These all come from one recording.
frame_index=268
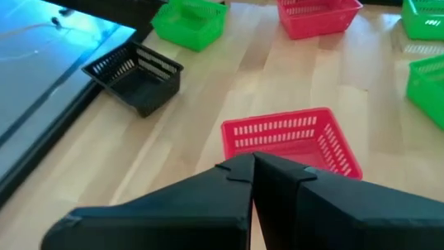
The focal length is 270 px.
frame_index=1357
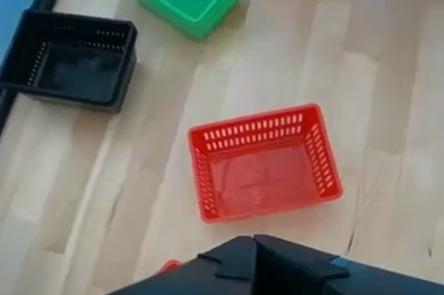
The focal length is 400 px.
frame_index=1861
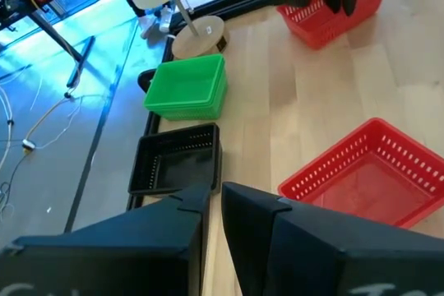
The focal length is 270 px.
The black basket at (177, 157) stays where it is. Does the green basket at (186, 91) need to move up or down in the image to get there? Down
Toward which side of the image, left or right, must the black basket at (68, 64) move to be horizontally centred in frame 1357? Right
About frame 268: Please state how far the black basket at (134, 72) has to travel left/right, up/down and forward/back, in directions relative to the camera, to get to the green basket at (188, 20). Right: 8.9 cm, up: 15.5 cm, forward: 13.8 cm
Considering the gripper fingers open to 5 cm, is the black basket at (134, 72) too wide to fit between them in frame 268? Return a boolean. True
